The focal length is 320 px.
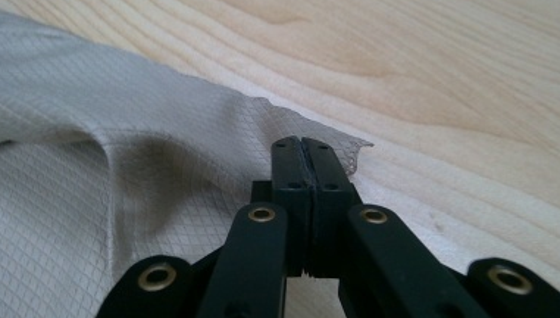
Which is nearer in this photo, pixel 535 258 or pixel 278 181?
pixel 278 181

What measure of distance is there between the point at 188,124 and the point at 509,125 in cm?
12.8

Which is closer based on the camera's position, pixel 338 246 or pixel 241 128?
pixel 338 246

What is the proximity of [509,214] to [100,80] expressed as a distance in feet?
0.531

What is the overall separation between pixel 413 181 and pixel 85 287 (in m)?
0.112

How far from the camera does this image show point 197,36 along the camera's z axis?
5.74 inches

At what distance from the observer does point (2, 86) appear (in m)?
0.116

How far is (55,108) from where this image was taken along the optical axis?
0.351 ft

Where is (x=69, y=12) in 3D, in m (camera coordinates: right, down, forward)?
(-0.104, -0.072, 0.153)

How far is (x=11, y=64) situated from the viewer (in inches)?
5.05

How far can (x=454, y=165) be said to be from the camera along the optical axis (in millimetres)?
124

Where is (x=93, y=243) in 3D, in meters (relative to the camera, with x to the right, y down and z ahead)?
(-0.054, 0.025, 0.091)

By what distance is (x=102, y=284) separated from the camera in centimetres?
8.7

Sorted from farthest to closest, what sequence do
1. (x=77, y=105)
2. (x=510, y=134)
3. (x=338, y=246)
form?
1. (x=510, y=134)
2. (x=77, y=105)
3. (x=338, y=246)

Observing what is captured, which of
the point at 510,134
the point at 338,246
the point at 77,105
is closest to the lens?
the point at 338,246

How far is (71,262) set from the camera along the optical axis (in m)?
0.089

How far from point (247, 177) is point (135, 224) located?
36 mm

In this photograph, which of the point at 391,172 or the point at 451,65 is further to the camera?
the point at 451,65

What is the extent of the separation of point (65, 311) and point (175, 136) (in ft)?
0.186

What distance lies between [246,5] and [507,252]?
151mm

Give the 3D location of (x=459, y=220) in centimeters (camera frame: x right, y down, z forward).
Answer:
(6.4, 2.2, 11.5)

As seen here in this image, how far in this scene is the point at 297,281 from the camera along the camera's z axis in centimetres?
10.4

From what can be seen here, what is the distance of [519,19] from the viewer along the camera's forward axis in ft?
0.524
